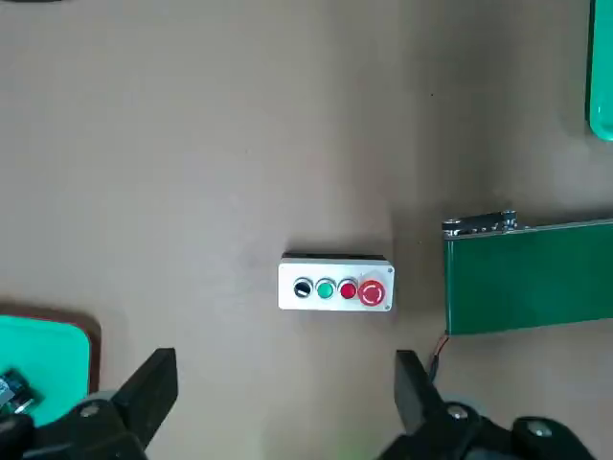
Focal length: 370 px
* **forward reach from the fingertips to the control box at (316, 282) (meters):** 0.38
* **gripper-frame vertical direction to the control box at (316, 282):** down
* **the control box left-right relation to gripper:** right
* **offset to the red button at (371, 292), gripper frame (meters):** 0.09 right; 0.08 down; 0.37 forward
